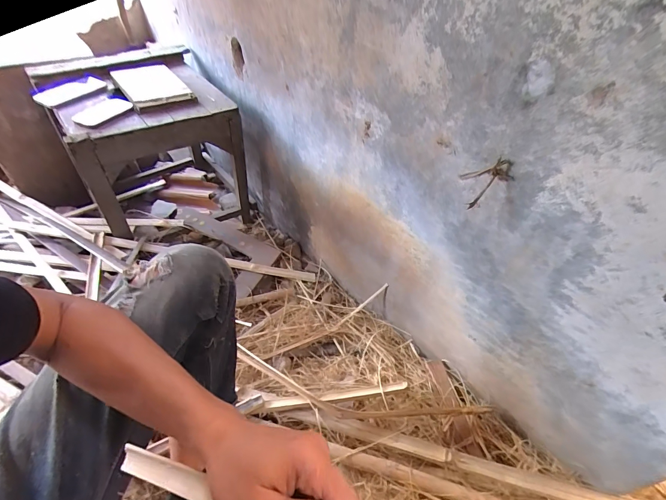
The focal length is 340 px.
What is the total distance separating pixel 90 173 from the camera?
0.892 m

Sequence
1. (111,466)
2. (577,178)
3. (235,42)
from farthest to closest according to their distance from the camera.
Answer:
(235,42) → (577,178) → (111,466)

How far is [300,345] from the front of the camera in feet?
2.981

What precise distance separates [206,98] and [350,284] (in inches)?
27.25

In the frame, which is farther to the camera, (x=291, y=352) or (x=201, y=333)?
(x=291, y=352)

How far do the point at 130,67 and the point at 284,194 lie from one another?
0.673 metres

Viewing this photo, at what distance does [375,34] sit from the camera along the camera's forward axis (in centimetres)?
56.0

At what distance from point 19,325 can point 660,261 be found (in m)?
0.704

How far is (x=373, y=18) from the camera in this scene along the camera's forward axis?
0.585 meters

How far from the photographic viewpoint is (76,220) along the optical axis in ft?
3.616

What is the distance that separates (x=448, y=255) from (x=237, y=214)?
841mm

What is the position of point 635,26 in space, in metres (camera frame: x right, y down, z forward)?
(0.307, -0.227, 0.349)

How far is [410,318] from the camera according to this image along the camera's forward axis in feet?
2.896

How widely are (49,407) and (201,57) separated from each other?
1179mm

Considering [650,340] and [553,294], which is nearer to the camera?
[650,340]

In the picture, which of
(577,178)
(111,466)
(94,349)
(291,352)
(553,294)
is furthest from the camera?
(291,352)

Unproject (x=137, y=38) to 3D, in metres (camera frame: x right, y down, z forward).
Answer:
(-0.875, -0.948, 1.538)

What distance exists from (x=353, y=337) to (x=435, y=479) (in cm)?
35.8

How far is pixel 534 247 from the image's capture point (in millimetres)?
536

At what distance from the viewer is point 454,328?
0.769 meters

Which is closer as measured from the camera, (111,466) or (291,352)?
(111,466)

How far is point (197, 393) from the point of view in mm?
311

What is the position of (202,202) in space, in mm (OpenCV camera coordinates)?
(-519, -186, 1363)
